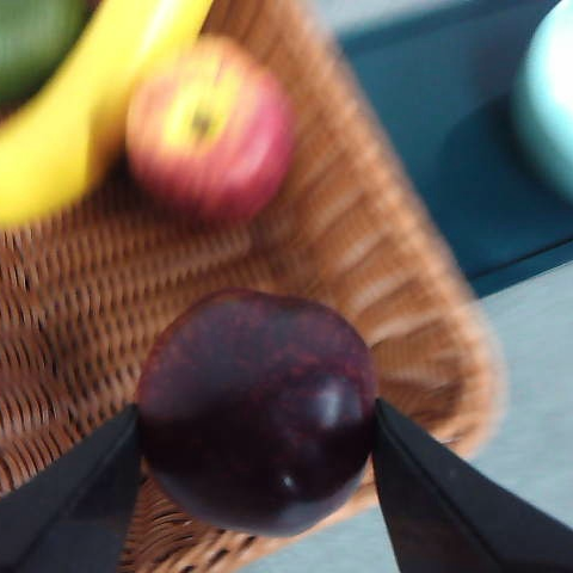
How far is the dark maroon plum from me, looking through this camera? Use mm. Return JSON.
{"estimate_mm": 109}
Verify: width of the dark maroon plum > 98 mm? Return JSON.
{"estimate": false}
If I'm looking through this camera, how far away is the dark tray? Use mm. Return JSON.
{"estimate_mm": 304}
